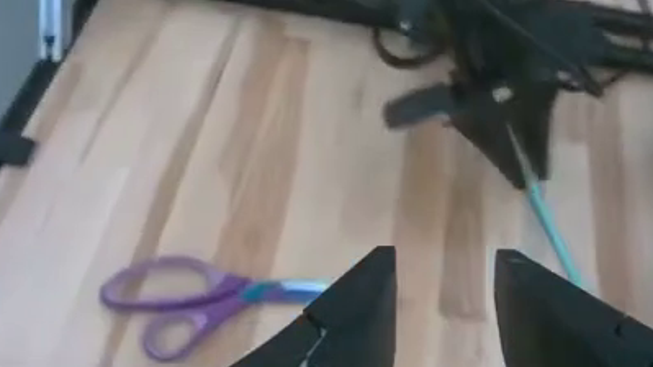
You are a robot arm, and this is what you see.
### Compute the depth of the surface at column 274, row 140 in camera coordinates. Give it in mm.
Approximately 475 mm.

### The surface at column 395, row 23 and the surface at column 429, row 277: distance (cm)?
Approximately 26.5 cm.

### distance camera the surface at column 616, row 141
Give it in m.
Approximately 0.479 m.

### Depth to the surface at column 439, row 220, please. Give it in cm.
Approximately 43.9 cm.

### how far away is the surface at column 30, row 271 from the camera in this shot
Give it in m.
Approximately 0.419 m.

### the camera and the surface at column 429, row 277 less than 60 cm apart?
Yes.

